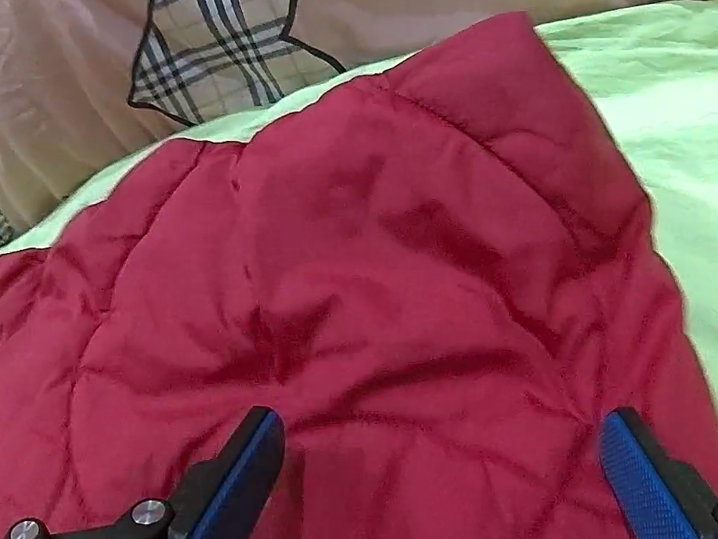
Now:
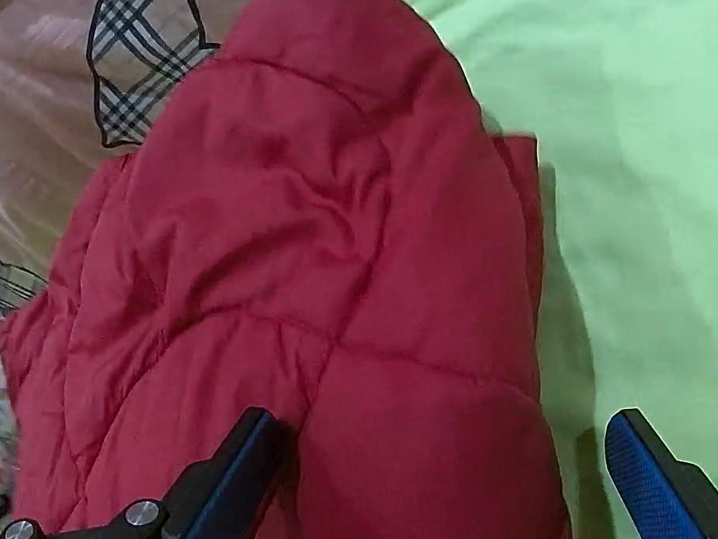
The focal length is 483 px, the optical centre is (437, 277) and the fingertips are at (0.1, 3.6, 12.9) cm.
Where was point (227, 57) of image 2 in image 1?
[408, 99]
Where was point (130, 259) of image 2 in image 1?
[231, 307]
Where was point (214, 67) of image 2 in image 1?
[391, 106]
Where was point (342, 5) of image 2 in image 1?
[576, 103]
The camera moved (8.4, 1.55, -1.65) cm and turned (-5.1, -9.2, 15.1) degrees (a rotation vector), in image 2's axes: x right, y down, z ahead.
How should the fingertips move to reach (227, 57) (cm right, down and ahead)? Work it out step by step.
In image 1: (408, 99)
Lens distortion: too large to triangulate
Depth by eye ≈ 16.5 cm
Right of the camera ≈ -8.4 cm
Down from the camera ≈ -8.8 cm
From the fingertips = (right, down, depth) - fingertips = (-8.4, -8.8, 16.5) - (0.1, 3.6, 12.9) = (-8.5, -12.4, 3.6) cm
Between the fingers? no
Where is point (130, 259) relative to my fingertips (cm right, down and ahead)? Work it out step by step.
In image 1: (231, 307)
Lens distortion: too large to triangulate
Depth by eye ≈ 15.7 cm
Right of the camera ≈ -11.7 cm
Down from the camera ≈ -0.7 cm
From the fingertips = (right, down, depth) - fingertips = (-11.7, -0.7, 15.7) - (0.1, 3.6, 12.9) = (-11.8, -4.3, 2.8) cm
Between the fingers? no
